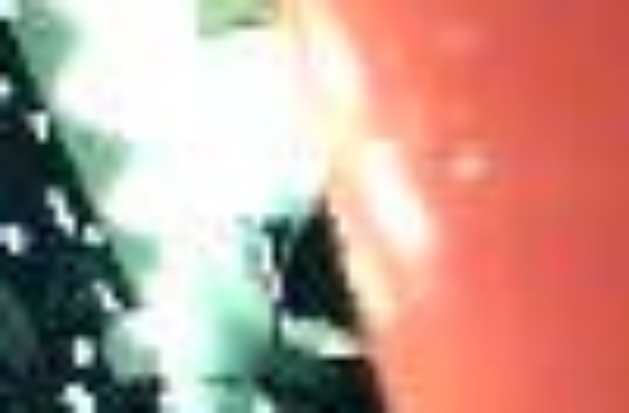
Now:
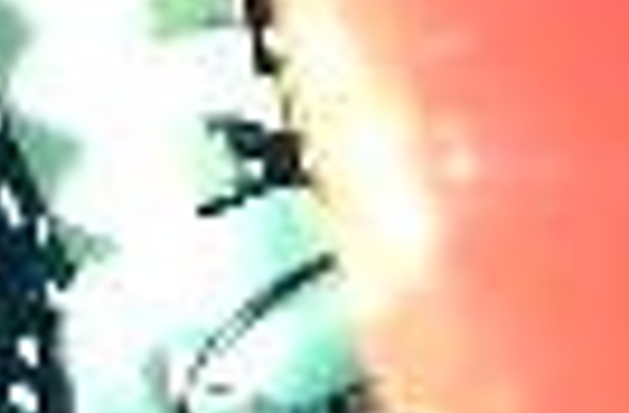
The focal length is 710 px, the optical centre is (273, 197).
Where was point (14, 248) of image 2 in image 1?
[64, 251]
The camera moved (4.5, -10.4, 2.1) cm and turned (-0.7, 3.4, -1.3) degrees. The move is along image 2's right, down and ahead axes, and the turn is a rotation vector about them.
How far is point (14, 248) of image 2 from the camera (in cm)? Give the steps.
In image 1: (64, 251)
Lens distortion: too large to triangulate
Depth by eye: about 614.6 cm
